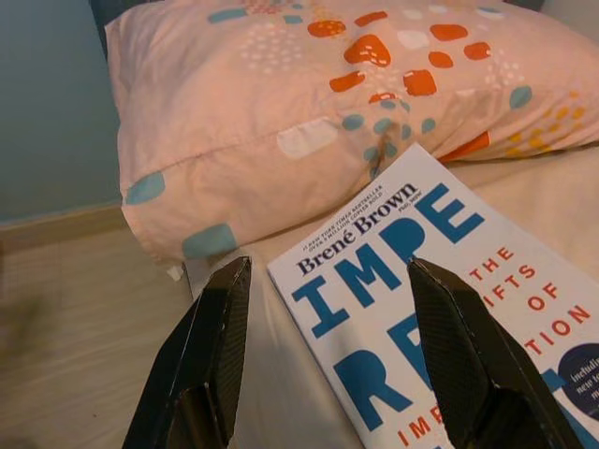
Q: The spot at pixel 315,265 and the book at 379,323: distance (centimeters)?
A: 6.5cm.
Q: Distance of the book at 379,323 from the lens (centimeters)?
A: 23.4cm.
Q: Need depth of the spot at pixel 512,429 from the camera. I need it in centimeters.
A: 6.8cm.
Q: Can you tell how far the spot at pixel 38,229 is from the camera (centimeters)?
A: 81.3cm.
Q: What's the distance between the spot at pixel 38,229 and the spot at pixel 512,429 (centimeters)?
A: 95.1cm.
Q: Seen from the camera, which is farther off, the spot at pixel 512,237 or the spot at pixel 315,265?
A: The spot at pixel 315,265.
Q: For this image, determine the depth of the spot at pixel 171,140. I need it in centimeters.
A: 29.3cm.
Q: Q: distance between the spot at pixel 171,140 and the spot at pixel 512,237 (centimeters)?
A: 24.4cm.
